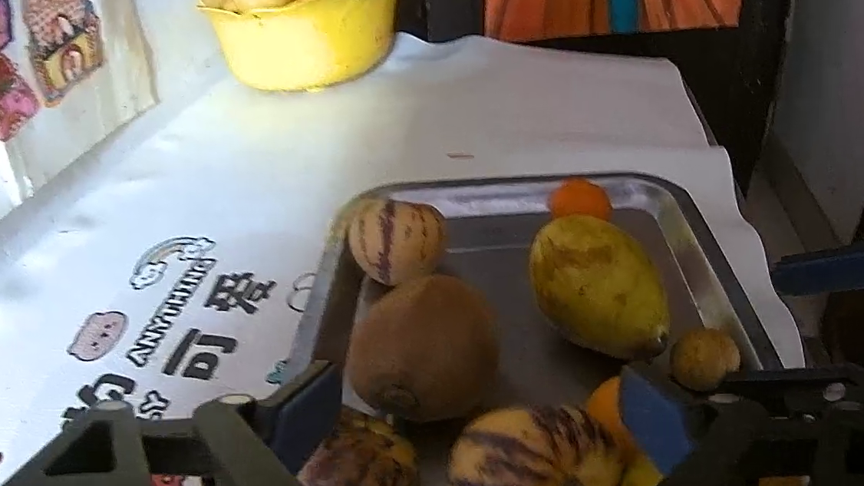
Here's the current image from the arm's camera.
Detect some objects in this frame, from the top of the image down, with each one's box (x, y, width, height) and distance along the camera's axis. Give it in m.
1. orange fruit: [548, 178, 65, 42]; 0.297 m
2. striped pepino melon: [348, 199, 99, 87]; 0.255 m
3. yellow round fruit: [528, 215, 143, 146]; 0.213 m
4. brown round fruit: [345, 275, 154, 147]; 0.194 m
5. small brown round fruit: [671, 328, 70, 64]; 0.204 m
6. orange fruit: [585, 376, 53, 82]; 0.183 m

